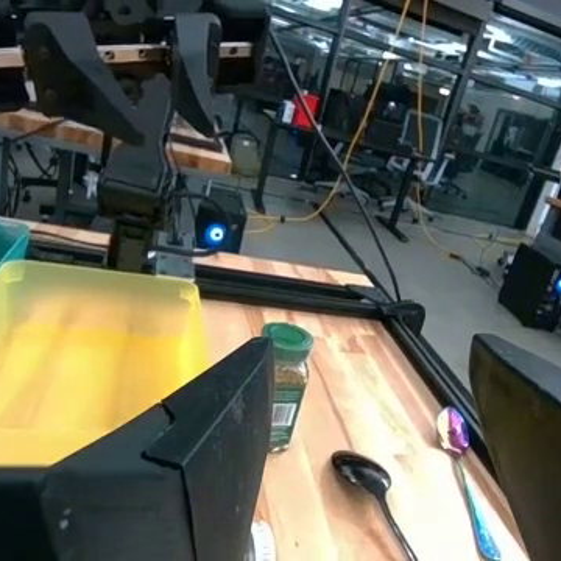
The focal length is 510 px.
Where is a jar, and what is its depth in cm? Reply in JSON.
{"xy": [292, 337], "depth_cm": 43.0}
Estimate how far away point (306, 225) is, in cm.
414.4
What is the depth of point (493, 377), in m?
0.104
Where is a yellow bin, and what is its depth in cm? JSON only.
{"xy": [80, 343], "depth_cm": 51.8}
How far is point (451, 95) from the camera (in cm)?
455.6
